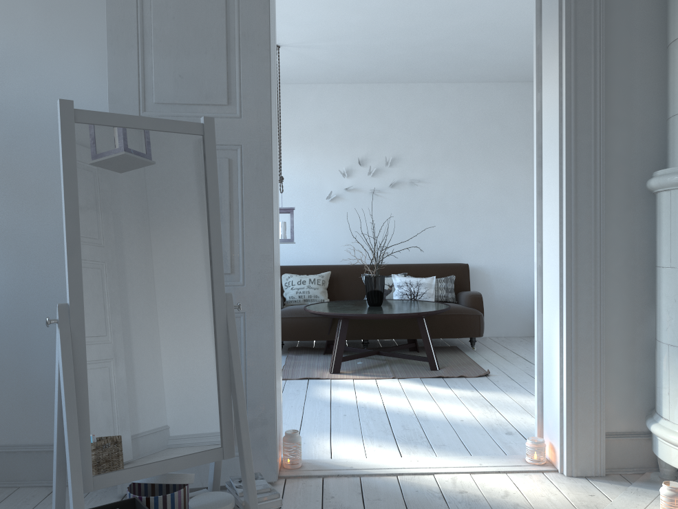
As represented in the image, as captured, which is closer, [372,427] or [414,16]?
[372,427]

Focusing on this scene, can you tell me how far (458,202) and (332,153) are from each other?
1.49m

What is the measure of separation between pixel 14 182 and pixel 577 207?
2.50 m

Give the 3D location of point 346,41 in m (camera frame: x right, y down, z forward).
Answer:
(0.07, -1.85, 5.32)

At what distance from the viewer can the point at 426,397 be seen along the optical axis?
13.7 ft

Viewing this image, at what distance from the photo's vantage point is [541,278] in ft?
9.91

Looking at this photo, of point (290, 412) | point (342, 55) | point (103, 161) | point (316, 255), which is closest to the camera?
point (103, 161)

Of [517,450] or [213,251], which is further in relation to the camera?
[517,450]

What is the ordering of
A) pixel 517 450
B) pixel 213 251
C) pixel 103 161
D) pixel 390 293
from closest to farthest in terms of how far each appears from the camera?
pixel 103 161 → pixel 213 251 → pixel 517 450 → pixel 390 293

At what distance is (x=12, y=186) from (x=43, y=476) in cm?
130

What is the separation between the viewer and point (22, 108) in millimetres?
2713

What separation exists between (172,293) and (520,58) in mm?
4965

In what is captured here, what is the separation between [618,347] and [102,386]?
7.21 feet

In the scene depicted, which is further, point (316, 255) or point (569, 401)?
point (316, 255)

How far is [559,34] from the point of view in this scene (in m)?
2.73

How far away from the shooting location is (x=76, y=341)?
5.76ft

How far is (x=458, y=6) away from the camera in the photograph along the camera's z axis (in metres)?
4.56

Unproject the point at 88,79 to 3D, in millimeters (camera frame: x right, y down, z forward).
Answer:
(-1108, -773, 2716)

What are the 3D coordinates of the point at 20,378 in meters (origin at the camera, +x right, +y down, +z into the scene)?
(-1.42, 0.55, 2.73)

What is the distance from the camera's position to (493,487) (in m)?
2.61

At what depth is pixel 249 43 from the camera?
2.62 meters

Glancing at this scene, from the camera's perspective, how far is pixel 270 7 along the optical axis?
108 inches

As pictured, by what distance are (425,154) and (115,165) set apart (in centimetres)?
518
